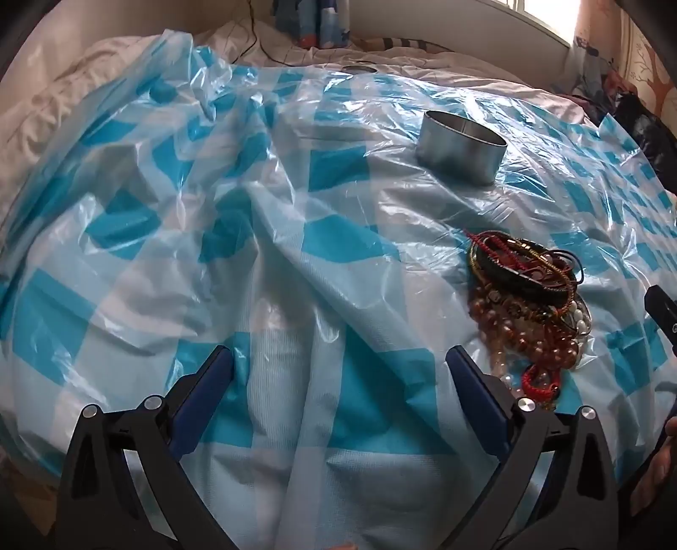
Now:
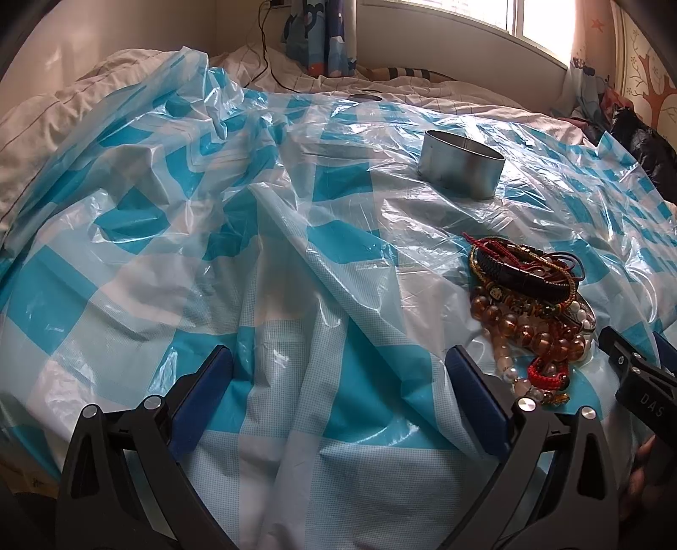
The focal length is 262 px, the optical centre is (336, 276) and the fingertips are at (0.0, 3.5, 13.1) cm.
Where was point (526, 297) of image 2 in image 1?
[524, 300]
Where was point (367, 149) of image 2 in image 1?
[364, 130]
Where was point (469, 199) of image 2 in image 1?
[470, 186]
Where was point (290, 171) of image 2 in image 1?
[284, 160]
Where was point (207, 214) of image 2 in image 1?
[199, 207]
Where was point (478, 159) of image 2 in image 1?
[480, 146]
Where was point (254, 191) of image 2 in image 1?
[247, 191]
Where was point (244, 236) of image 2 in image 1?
[239, 236]
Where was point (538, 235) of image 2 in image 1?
[539, 227]
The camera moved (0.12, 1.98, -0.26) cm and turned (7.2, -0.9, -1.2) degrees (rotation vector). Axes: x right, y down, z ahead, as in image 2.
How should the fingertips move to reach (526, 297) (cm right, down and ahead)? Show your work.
In image 1: (524, 300)
Lens distortion: noticeable, but triangulation still works here
Corrected for the turn = (524, 300) rotated by (-7.2, 0.9, 1.2) degrees = (533, 338)
Shift in y = 338 − 297 = 41 px
Pixels from centre = 338 − 276 = 62 px
Depth = (focal length × move down − pixels from centre × move ahead) / shift = (262 × 1.98 − 62 × (-0.26)) / 41 = (518.76 − (-16.12)) / 41 = 534.88 / 41 = 13.0 cm
Right of the camera ≈ 11.7 cm
Down from the camera ≈ 1.3 cm
From the fingertips = (right, down, depth) − fingertips = (11.7, 1.3, 13.0) − (0.0, 3.5, 13.1) = (11.7, -2.2, -0.1) cm
Between the fingers? no
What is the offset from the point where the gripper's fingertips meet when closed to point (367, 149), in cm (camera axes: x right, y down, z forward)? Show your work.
In image 1: (364, 130)
Lens distortion: too large to triangulate
Depth by eye ≈ 27.3 cm
Right of the camera ≈ 3.6 cm
Down from the camera ≈ -14.5 cm
From the fingertips = (right, down, depth) − fingertips = (3.6, -14.5, 27.3) − (0.0, 3.5, 13.1) = (3.6, -18.0, 14.2) cm
Between the fingers? no
